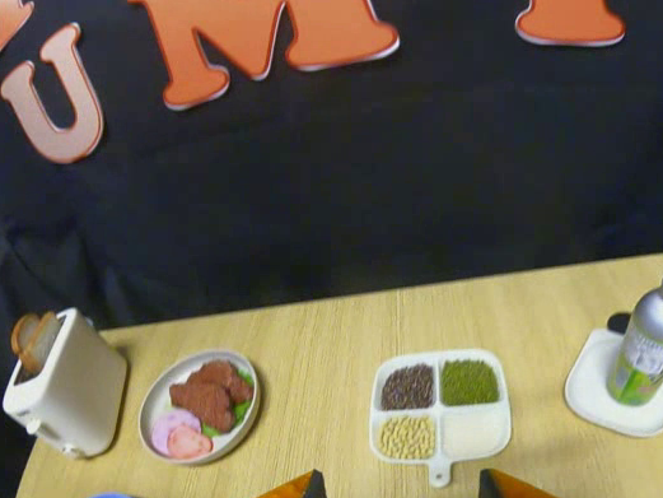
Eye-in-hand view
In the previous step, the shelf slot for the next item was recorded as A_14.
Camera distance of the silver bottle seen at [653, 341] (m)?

approximately 0.268 m

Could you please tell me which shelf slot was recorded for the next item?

The shelf slot recorded for the next item was A_14.

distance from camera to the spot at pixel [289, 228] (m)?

approximately 0.708 m

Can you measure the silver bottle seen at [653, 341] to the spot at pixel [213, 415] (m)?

approximately 0.517 m

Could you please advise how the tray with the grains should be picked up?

Please keep it level and lift it slowly so that the contents don't spill.

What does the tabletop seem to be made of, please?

Light wood or wood-effect laminate

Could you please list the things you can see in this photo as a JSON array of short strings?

["toaster with bread", "round plate of food", "four-section tray", "bottle", "white dish under the bottle", "wooden-look table", "dark cloth backdrop", "orange letters", "pinkish letter U", "orange gripper tips", "blue object at the bottom edge"]

